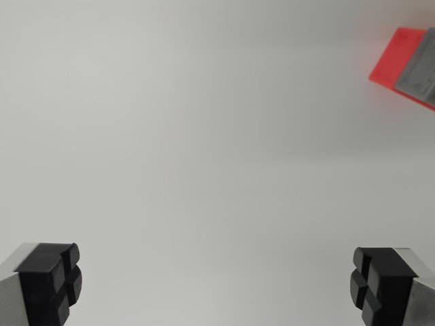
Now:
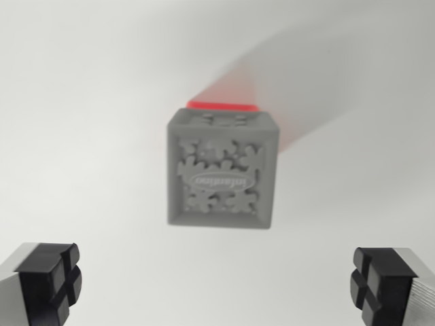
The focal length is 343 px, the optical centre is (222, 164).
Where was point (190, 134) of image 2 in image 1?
out of view
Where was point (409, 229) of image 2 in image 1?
out of view
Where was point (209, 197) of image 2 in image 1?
out of view
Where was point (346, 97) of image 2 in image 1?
out of view
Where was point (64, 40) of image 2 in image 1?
out of view
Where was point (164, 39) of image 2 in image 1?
out of view
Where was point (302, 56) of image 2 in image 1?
out of view
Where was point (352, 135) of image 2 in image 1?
out of view
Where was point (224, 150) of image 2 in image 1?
out of view
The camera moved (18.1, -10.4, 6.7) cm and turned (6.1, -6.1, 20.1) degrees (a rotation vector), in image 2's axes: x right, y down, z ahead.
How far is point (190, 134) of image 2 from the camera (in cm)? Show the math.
Same point in image 1: out of view, so can't triangulate
Estimated depth ~ 16.4 cm
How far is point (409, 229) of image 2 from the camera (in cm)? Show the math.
Same point in image 1: out of view, so can't triangulate
Estimated depth ~ 29.4 cm
